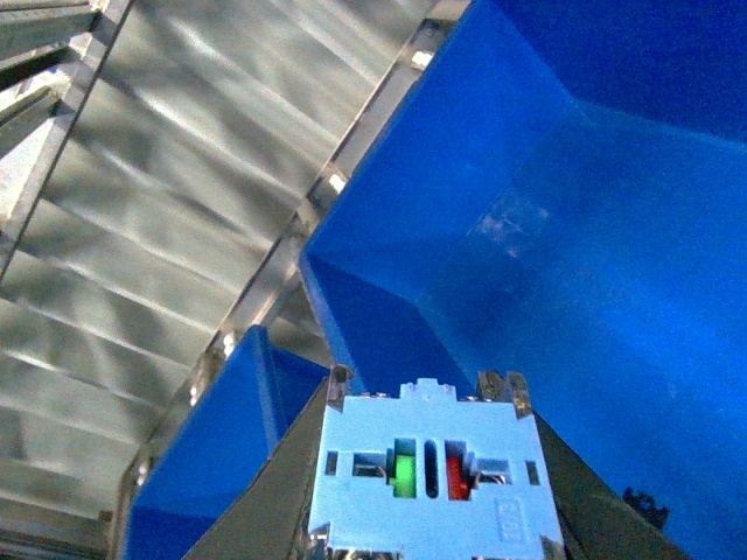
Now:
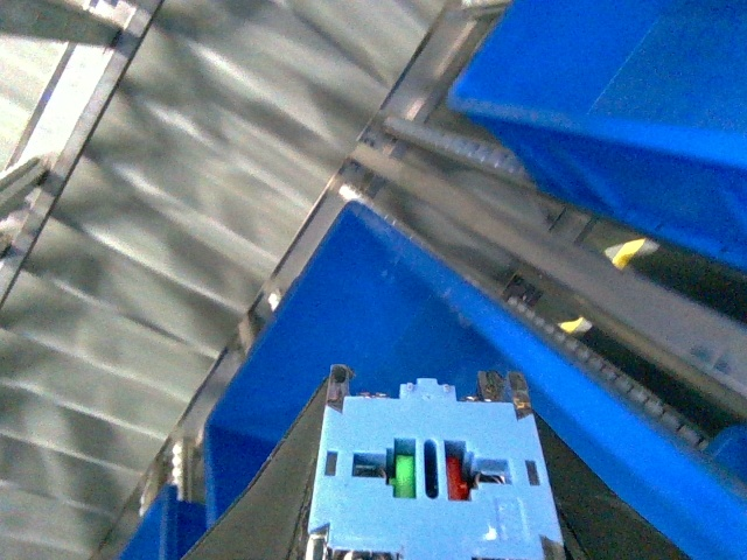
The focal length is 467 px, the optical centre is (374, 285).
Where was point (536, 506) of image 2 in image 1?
on the gripper
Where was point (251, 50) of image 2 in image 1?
out of view
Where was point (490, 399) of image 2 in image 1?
on the gripper
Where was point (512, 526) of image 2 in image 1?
on the gripper
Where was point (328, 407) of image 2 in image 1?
on the gripper
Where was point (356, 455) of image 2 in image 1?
on the gripper
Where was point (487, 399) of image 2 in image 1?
on the gripper
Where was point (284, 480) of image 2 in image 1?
on the gripper
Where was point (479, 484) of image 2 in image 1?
on the gripper
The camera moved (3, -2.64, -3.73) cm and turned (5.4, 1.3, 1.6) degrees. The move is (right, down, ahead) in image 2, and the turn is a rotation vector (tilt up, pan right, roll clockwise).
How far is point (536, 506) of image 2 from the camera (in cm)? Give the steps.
Match in image 1: it moves with the camera, so can't triangulate
Depth by eye ≈ 6.4 cm
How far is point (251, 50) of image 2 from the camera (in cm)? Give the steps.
Match in image 1: out of view, so can't triangulate
Depth by eye ≈ 108.2 cm
